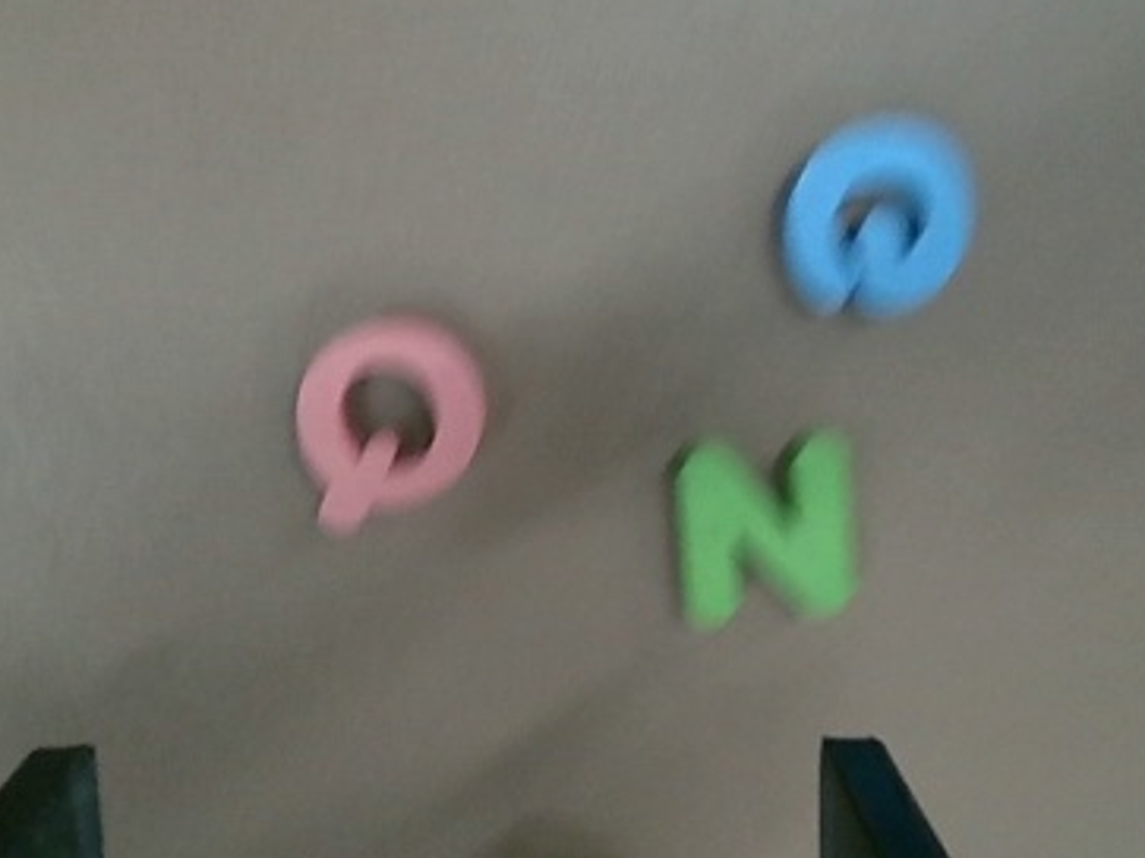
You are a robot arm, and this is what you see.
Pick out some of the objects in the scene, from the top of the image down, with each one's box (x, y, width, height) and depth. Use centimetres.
1. pink letter Q: [297, 319, 189, 217]; 21.6 cm
2. green letter N: [672, 429, 186, 202]; 21.7 cm

